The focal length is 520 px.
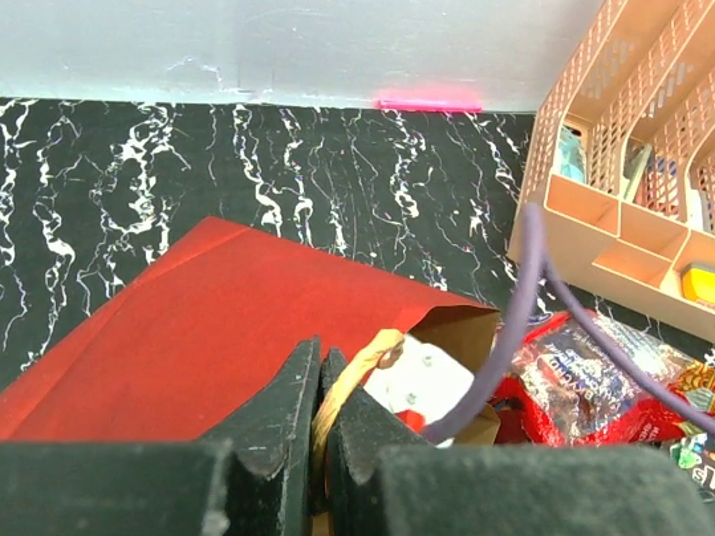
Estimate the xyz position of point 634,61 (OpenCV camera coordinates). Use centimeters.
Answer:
(36.8, -27.4, 72.0)

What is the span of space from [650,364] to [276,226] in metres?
0.38

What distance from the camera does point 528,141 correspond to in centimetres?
77.4

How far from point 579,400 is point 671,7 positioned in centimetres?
54.3

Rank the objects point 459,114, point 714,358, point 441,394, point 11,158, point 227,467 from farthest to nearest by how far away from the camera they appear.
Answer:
point 459,114
point 714,358
point 11,158
point 441,394
point 227,467

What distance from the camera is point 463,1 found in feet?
2.21

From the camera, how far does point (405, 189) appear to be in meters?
0.66

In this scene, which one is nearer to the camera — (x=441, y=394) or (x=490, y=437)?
(x=441, y=394)

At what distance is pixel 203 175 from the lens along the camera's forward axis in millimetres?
595

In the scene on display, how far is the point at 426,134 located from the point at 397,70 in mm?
96

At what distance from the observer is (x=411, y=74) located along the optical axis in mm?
738

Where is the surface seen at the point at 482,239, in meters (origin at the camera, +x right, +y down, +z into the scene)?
(0.148, -0.034, 0.635)

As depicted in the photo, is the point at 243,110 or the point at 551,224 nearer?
the point at 551,224

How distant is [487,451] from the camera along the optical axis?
3.4 centimetres

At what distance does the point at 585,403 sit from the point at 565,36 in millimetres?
569

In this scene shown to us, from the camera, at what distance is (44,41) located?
58.4 centimetres

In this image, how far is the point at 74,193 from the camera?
541mm

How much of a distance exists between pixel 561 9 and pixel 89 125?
0.62 metres

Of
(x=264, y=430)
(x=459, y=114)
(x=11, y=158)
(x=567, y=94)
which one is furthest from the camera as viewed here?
(x=459, y=114)

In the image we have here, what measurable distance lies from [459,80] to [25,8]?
550mm

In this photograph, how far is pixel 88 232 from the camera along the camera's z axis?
0.52 metres

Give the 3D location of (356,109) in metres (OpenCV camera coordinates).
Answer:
(-0.003, -0.219, 0.730)
